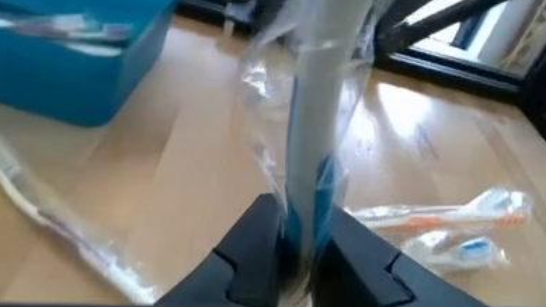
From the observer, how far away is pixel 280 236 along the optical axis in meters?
0.084

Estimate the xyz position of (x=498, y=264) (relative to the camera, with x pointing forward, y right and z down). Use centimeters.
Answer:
(35.4, 17.0, 8.3)

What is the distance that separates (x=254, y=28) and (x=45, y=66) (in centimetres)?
30.6

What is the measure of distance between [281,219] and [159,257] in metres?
0.198

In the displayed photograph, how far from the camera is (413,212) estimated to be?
0.371 metres

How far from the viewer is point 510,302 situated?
0.324 m

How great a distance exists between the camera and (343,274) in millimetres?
73

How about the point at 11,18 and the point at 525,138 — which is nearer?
the point at 11,18

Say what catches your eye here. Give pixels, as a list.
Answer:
- clear wrapper (324,76)

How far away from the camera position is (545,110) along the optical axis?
1.984ft

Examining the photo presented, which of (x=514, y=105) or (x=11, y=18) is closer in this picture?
(x=11, y=18)

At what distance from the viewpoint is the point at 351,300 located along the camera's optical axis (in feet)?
0.228

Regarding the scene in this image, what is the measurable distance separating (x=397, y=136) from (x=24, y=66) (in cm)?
34.4

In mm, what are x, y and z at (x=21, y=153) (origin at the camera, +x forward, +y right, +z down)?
(301, -173, 0)

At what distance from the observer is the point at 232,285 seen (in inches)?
2.52

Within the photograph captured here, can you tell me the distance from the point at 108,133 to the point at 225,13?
0.277 metres

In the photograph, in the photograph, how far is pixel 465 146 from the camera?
0.493m
